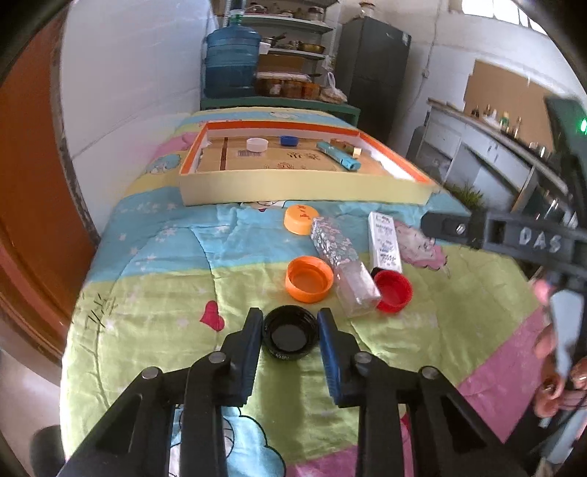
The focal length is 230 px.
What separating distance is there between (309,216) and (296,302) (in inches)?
3.09

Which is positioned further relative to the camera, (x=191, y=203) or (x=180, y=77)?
(x=180, y=77)

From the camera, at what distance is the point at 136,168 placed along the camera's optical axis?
0.818 ft

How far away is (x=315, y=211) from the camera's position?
19.5 centimetres

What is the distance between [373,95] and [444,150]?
41.06 inches

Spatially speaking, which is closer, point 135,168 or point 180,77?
point 135,168

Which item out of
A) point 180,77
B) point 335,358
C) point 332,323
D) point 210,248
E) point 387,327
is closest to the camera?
point 335,358

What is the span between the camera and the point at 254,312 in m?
0.110

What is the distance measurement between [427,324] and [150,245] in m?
0.217

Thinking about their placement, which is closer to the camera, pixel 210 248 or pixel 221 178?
pixel 210 248

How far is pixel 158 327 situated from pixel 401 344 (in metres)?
0.148

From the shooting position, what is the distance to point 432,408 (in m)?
0.044

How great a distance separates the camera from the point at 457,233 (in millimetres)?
108

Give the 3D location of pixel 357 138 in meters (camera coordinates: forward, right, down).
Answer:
(0.413, 0.128, -0.205)

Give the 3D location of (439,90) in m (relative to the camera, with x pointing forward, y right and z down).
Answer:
(1.455, 1.369, -1.435)

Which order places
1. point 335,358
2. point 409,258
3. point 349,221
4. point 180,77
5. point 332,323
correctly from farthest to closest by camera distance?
point 180,77 > point 349,221 > point 409,258 > point 332,323 > point 335,358

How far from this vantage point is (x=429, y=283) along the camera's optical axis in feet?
0.532

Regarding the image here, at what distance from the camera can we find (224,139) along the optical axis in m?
0.356

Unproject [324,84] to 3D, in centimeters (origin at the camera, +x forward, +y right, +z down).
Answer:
(177.7, 29.4, -147.2)

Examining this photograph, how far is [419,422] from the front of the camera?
4.5cm

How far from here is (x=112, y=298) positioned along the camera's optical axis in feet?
0.368

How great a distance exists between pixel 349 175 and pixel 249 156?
0.139 m

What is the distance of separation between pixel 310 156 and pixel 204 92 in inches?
36.17
